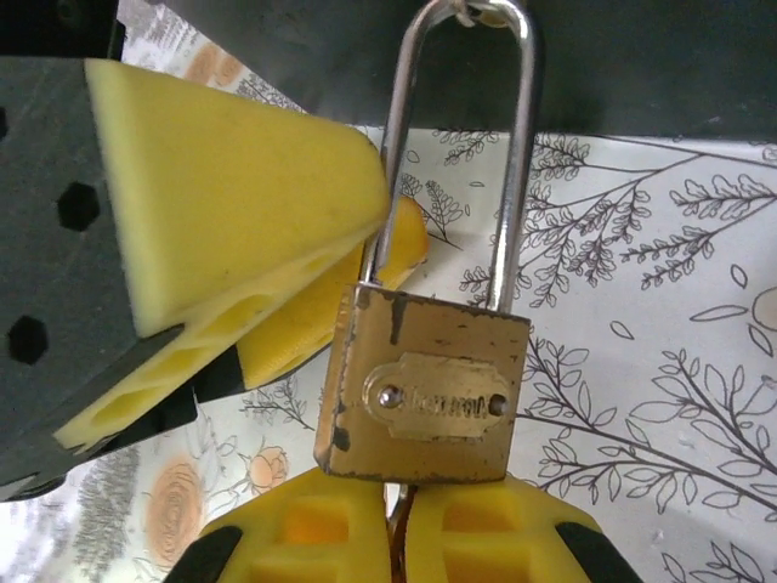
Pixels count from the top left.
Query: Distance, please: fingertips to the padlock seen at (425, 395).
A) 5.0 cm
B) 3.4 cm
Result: B
